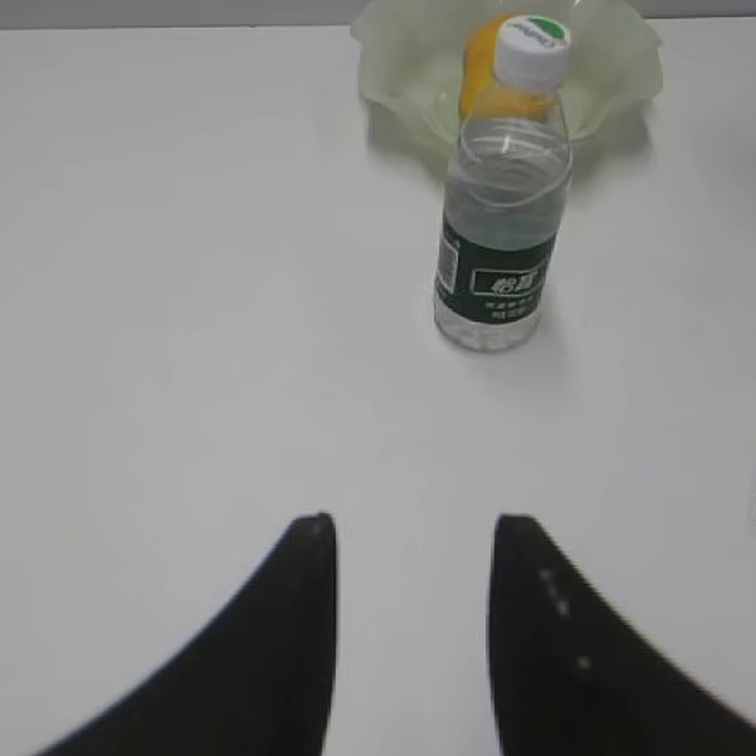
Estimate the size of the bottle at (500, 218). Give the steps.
True size ≈ 16.9 cm
Edges: (477, 350), (536, 16)
Size in pixels = √((536 − 477)² + (350 − 16)²) = 339 px
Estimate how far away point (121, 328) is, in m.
0.459
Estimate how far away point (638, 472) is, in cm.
40.4
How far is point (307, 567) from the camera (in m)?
0.100
